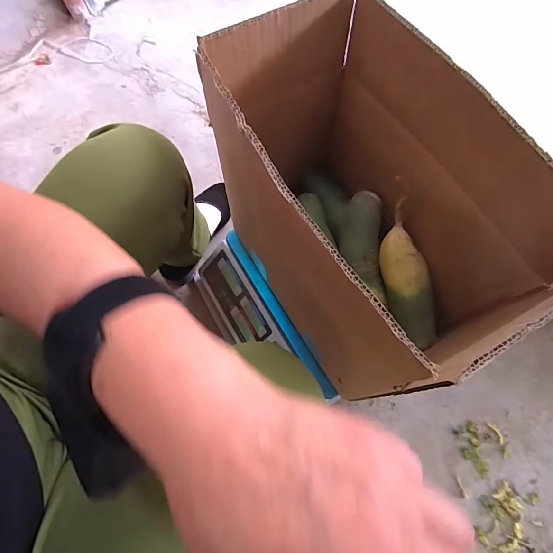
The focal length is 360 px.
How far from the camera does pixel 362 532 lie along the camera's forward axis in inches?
4.67

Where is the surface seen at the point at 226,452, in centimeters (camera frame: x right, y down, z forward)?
(-1.8, 6.3, 13.2)

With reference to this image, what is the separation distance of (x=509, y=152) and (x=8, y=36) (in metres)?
1.340

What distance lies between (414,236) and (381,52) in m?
0.220

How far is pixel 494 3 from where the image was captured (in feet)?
4.404

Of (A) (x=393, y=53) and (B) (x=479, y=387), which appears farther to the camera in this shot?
(B) (x=479, y=387)

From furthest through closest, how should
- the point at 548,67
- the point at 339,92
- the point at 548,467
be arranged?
the point at 548,67
the point at 548,467
the point at 339,92

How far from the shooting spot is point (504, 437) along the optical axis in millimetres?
653

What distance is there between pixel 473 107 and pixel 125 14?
3.937ft

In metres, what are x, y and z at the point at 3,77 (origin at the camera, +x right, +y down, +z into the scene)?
(-0.784, -0.572, 1.032)

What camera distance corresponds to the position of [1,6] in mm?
961

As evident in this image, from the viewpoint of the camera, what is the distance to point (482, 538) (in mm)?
605

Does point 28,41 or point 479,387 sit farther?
point 28,41

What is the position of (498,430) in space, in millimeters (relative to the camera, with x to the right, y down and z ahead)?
(394, 273, 653)

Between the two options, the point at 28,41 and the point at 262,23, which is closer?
the point at 262,23

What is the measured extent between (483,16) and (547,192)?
153.5 centimetres

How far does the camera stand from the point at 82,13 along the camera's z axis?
1.071 meters

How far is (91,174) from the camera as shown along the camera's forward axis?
0.348m

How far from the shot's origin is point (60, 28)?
1079 mm

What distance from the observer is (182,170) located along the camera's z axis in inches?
14.26

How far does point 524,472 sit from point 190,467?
735mm

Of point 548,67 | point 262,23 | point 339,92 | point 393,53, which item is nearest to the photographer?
point 262,23

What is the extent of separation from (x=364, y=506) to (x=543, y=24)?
1854mm
